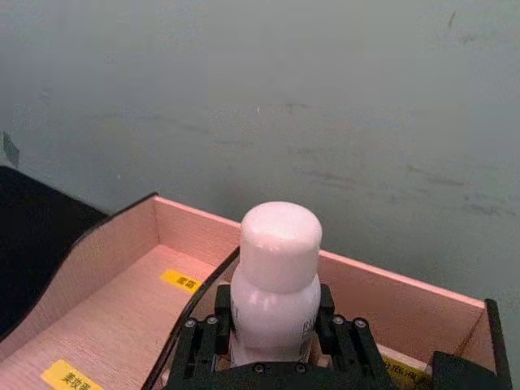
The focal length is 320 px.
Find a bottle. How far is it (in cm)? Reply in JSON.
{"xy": [275, 282], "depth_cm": 12.6}
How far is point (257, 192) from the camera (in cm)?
34.0
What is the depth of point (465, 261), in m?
0.256
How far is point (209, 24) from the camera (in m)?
0.288
